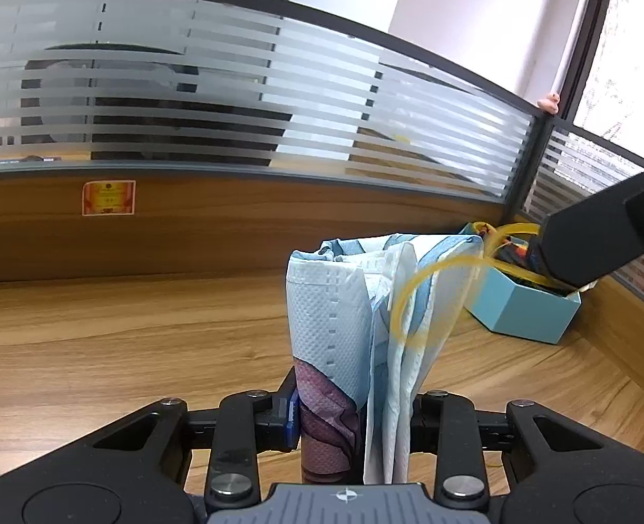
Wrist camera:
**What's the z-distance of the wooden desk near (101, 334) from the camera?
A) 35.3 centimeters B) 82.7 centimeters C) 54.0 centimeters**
A)

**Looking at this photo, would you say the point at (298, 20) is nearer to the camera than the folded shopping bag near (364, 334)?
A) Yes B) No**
B)

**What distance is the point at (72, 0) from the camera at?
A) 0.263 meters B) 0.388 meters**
A)

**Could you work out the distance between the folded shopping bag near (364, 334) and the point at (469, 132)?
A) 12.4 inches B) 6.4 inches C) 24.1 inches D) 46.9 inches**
C)

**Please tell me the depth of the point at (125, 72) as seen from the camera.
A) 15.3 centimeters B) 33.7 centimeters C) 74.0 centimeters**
B)

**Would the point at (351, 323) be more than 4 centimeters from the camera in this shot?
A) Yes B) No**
A)

